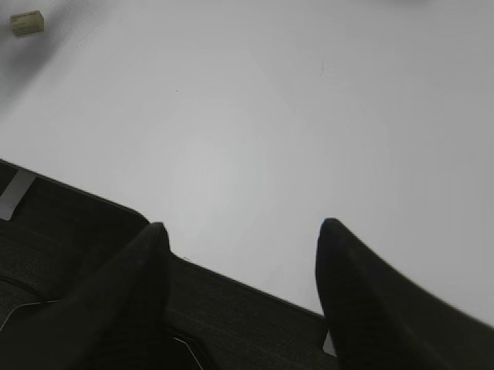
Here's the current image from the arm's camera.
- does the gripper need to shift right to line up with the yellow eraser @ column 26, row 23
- no
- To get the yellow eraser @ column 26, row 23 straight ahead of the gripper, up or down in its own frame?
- Shift up.
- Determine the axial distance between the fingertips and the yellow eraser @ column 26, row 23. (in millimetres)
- Close to 348 mm.
